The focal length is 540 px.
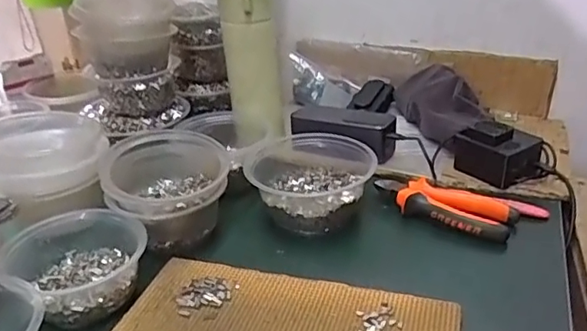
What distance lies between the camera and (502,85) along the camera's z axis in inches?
30.99

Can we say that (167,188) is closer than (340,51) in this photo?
Yes

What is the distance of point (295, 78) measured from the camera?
84.1 cm

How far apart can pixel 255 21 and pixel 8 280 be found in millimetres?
386

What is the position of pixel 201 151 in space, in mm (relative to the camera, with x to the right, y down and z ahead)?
(-93, -14, 567)

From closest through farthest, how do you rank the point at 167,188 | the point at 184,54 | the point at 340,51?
1. the point at 167,188
2. the point at 184,54
3. the point at 340,51

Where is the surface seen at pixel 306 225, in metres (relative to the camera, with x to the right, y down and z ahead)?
(0.013, 0.061, 0.545)

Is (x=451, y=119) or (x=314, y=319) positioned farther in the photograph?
(x=451, y=119)

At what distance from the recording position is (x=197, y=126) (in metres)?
0.674

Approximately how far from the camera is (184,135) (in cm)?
56.9

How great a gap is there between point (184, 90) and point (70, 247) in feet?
1.057

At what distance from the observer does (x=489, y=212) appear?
555 millimetres

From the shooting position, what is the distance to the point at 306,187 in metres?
0.610

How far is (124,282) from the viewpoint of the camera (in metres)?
0.458

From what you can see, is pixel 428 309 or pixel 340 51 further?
pixel 340 51

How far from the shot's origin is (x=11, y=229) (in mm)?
558

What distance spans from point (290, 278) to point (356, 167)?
22.5 centimetres

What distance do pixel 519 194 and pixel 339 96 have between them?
12.85 inches

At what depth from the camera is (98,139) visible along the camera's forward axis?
23.27 inches

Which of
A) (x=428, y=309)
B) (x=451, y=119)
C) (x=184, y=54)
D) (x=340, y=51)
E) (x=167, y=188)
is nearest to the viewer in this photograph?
(x=428, y=309)

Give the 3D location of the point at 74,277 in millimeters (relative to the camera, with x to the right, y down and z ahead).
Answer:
(-193, 100, 492)

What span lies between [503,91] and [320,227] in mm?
417

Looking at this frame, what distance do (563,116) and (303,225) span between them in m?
0.454
